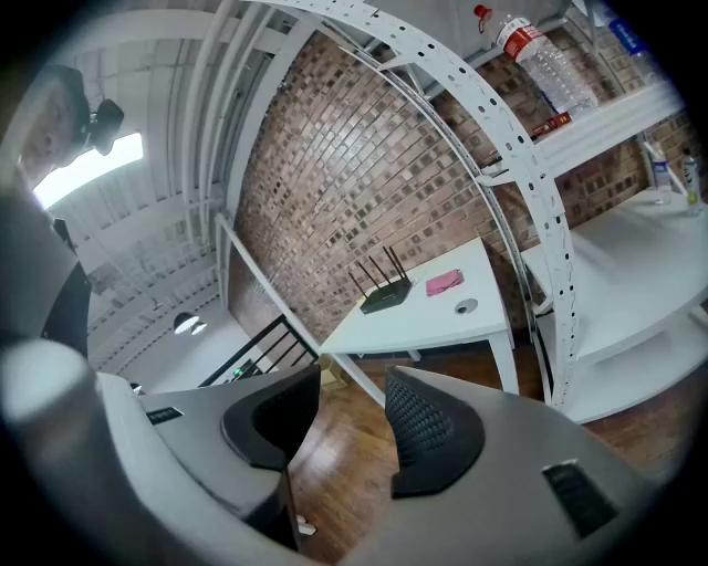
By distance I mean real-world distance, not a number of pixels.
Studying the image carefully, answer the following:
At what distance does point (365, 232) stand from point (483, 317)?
0.879 metres

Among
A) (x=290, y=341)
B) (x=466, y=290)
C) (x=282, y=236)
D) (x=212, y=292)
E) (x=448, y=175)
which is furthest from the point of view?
(x=212, y=292)

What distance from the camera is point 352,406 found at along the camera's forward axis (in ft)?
4.475

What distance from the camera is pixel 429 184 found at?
2.409ft

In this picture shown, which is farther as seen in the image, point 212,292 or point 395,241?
point 212,292

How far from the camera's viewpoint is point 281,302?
2.008 meters

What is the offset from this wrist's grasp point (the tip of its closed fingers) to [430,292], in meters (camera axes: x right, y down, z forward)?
(0.296, -0.018, 0.487)

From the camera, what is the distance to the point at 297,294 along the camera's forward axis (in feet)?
6.525

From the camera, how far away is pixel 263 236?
173.9cm

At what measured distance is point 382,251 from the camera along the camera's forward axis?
42.82 inches

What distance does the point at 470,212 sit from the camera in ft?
2.295

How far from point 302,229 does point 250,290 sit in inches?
83.23

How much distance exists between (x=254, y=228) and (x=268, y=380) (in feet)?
7.002

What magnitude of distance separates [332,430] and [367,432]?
415 millimetres

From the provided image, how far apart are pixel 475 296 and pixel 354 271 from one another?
3.131 feet

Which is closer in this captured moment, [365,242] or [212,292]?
[365,242]

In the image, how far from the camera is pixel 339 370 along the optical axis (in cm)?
172.5

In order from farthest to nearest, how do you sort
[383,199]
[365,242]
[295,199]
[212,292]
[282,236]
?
[212,292], [282,236], [295,199], [365,242], [383,199]

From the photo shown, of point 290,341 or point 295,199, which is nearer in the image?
point 295,199

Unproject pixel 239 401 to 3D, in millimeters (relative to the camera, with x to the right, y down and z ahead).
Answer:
(-49, 51, 55)

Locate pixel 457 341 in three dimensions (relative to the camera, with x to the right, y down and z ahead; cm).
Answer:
(27.4, 15.3, 38.8)

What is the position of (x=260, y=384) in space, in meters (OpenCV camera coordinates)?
(-0.048, 0.052, 0.072)

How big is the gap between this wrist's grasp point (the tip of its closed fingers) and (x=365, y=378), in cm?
98.8

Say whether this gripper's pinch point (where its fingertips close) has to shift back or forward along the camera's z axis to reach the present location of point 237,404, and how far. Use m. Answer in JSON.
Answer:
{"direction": "back", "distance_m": 0.053}

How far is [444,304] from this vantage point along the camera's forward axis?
0.503 metres

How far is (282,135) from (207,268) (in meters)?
3.215

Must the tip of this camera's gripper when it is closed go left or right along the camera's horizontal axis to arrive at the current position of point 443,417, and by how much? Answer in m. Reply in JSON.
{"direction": "right", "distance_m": 0.043}
